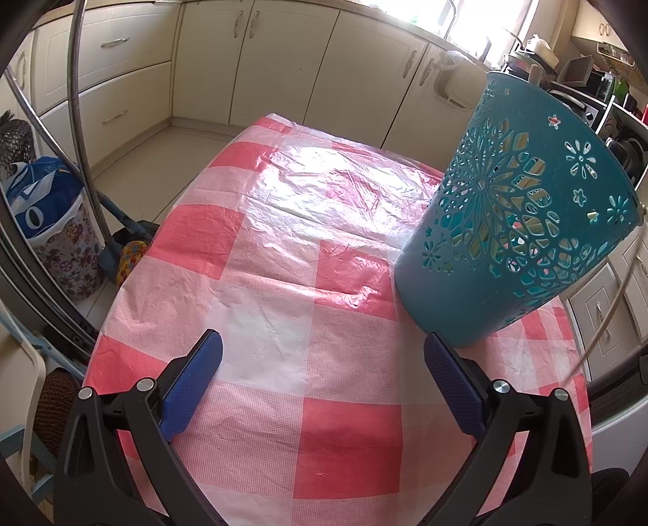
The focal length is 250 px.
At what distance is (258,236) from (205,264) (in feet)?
0.14

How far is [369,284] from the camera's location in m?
0.17

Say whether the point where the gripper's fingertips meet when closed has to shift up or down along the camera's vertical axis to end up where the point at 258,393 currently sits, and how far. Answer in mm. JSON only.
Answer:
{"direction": "down", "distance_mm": 28}

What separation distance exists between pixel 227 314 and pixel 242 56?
1.18m

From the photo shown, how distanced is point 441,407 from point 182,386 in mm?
145

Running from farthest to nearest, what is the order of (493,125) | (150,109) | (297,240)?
1. (150,109)
2. (297,240)
3. (493,125)

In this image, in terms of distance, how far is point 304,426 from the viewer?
0.10 meters

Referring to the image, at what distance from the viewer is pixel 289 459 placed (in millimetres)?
89

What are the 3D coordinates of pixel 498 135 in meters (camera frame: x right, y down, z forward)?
(0.078, -0.056, 0.078)

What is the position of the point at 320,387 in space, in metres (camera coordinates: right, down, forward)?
(-0.001, 0.064, 0.118)

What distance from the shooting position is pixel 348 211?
0.713 feet

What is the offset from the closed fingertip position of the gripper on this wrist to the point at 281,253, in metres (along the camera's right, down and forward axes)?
(-0.027, -0.041, 0.034)

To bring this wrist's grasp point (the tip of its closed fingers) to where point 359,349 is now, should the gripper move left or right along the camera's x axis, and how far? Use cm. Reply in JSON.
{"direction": "right", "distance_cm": 2.2}

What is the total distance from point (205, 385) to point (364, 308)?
0.11 m

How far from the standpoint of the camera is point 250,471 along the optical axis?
3.11 inches

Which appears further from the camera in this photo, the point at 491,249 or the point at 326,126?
the point at 326,126

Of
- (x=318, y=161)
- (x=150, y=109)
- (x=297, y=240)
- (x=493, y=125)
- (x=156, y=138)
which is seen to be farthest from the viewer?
(x=156, y=138)

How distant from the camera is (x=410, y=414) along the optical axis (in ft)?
0.39

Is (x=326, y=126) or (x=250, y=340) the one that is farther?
(x=326, y=126)

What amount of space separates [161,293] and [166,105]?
1364mm

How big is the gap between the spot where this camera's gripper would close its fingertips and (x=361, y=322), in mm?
32

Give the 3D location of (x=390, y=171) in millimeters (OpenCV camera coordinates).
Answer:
(88, -118, 300)

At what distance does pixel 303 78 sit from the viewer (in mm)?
847

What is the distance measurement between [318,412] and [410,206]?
229 millimetres

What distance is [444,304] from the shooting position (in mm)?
136

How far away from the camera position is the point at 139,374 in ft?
0.29
